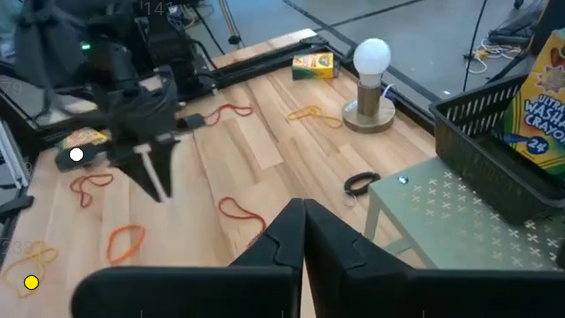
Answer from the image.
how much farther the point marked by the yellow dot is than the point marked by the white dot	110 mm
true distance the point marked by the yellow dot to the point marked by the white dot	257 mm
